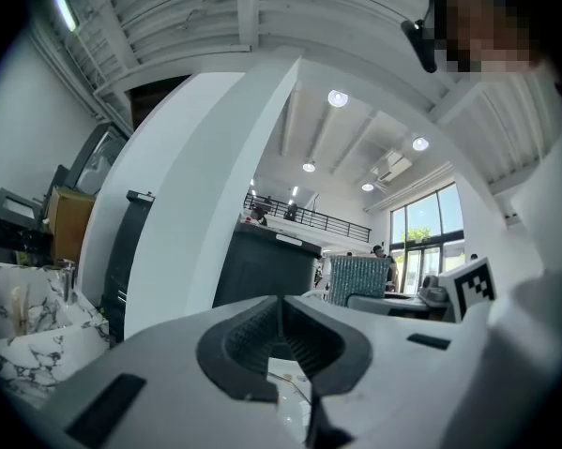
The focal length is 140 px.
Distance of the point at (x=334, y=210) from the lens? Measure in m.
The point at (x=334, y=210) sits about 6.510 m away.

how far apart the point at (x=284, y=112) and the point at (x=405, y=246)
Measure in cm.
The distance is about 685.2 cm.

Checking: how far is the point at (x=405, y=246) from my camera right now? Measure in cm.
Close to 440.5 cm.

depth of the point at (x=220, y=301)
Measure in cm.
Its depth is about 56.9 cm.

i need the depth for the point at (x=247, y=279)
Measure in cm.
Approximately 61.0 cm.

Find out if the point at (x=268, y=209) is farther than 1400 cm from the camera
nope

